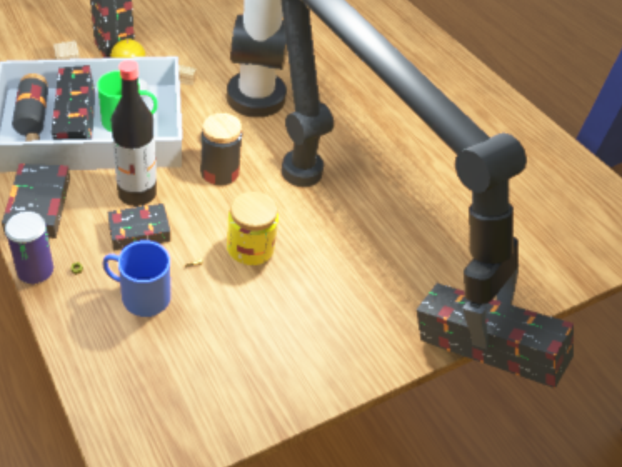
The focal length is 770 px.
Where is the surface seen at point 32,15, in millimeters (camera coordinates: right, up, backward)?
(-675, 533, -1773)

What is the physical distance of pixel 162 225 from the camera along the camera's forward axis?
1.353 metres

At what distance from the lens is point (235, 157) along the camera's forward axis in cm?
143.2

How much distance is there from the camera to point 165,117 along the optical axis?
158.2 cm

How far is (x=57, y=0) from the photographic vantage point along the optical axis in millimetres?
1823

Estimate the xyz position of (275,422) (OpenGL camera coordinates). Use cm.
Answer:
(-5.5, -28.3, -117.4)

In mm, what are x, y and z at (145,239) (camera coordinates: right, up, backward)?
(-294, -10, -1344)

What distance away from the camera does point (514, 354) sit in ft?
3.897

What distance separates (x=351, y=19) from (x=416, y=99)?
17.6 cm

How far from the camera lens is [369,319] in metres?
1.319

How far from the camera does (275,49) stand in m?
1.498

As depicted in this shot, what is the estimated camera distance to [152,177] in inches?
54.62

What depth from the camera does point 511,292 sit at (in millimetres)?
1233

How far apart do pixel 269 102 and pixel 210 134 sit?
25.4cm

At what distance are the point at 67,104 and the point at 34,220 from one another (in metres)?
0.351
